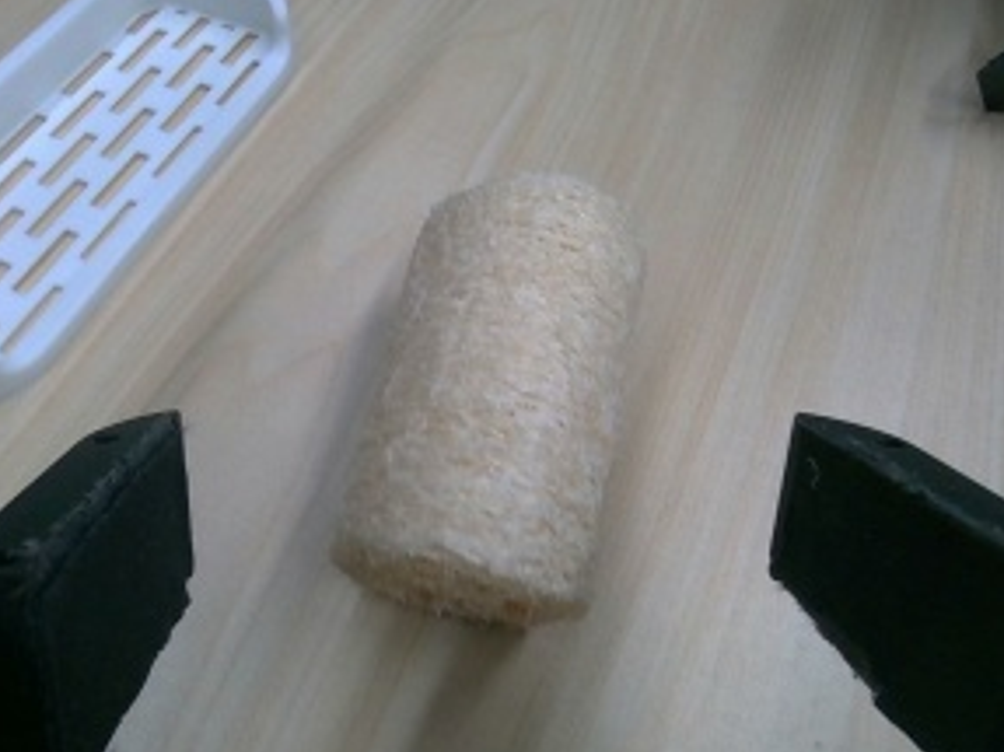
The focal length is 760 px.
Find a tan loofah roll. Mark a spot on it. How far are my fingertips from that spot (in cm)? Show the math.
Where the fingertips would meet: at (485, 449), depth ~ 11.2 cm
Tan loofah roll: at (491, 421), depth ~ 12.4 cm
Ahead = object depth - fingertip depth = 12.4 - 11.2 = 1.2 cm
Right of the fingertips ~ 0.2 cm
Down from the fingertips ~ -0.4 cm
Total distance = sqrt(ahead**2 + right**2 + down**2) = sqrt(1.2**2 + 0.2**2 + (-0.4)**2) = 1.3 cm
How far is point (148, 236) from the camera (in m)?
0.20
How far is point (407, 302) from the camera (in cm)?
14.7
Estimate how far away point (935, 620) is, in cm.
7.0
